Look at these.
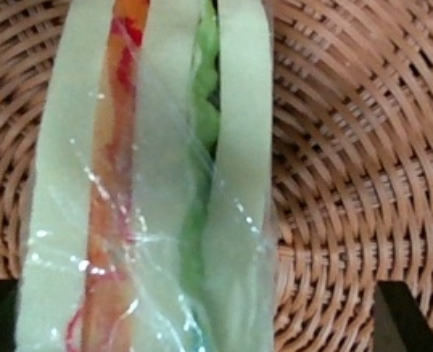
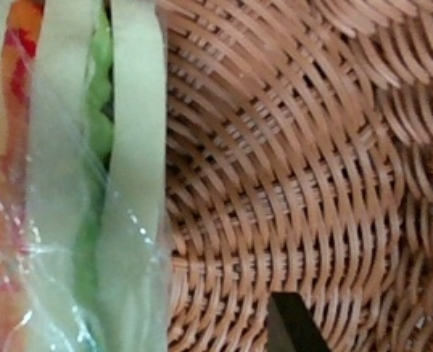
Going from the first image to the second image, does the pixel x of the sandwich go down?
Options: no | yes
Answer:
yes
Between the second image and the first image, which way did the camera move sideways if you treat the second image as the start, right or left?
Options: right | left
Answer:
left
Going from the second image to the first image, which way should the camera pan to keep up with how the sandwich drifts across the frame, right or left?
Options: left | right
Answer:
right
